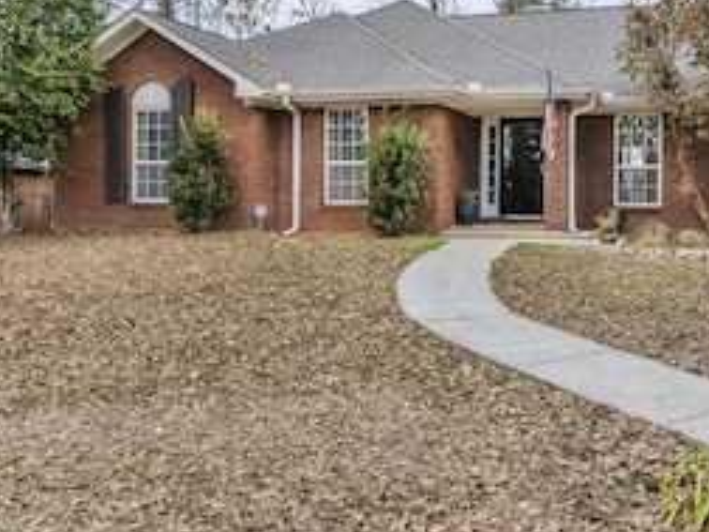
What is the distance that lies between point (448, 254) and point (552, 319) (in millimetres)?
4297

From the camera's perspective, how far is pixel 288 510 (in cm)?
400

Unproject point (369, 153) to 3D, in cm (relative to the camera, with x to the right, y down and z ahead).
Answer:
(33, -198, 1434)

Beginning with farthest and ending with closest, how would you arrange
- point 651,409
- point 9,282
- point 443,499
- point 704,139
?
1. point 704,139
2. point 9,282
3. point 651,409
4. point 443,499

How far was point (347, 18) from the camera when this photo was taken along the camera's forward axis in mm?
18073

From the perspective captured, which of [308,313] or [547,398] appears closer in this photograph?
[547,398]

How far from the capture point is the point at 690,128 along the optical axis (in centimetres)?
1346

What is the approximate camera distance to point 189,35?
15.9 meters

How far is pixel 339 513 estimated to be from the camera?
12.9 ft

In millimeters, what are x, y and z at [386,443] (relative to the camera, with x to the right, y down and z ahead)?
(214, 1016, 4831)

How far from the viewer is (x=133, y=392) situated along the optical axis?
20.0ft

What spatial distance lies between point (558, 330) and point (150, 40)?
38.0 feet

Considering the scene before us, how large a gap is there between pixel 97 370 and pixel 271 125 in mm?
9869

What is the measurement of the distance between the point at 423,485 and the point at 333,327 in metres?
3.58

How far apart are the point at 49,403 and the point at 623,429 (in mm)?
3786

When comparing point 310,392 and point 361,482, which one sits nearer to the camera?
point 361,482

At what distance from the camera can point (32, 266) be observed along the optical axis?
37.6 feet

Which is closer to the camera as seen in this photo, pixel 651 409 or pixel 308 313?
pixel 651 409

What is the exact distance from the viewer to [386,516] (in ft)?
12.7

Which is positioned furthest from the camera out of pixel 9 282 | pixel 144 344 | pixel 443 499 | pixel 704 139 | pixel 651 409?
pixel 704 139

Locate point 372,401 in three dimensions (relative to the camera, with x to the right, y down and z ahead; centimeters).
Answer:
(16, 90, 564)

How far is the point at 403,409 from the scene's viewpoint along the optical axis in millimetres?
5435

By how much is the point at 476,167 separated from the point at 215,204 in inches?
208
